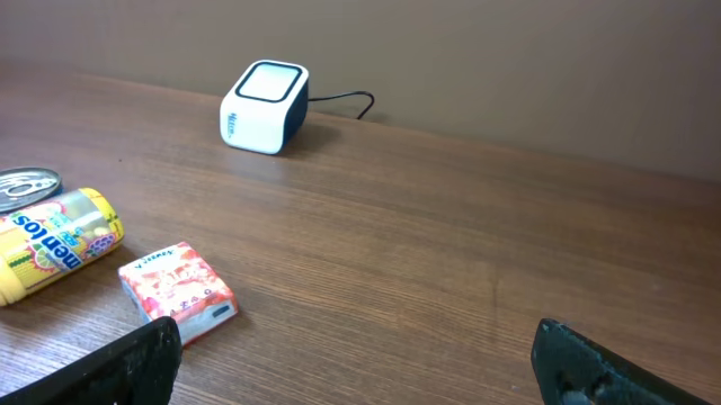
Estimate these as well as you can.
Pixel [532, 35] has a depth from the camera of 49.3 cm.
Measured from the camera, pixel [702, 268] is 36.8 cm away.
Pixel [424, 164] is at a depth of 49.7 cm.
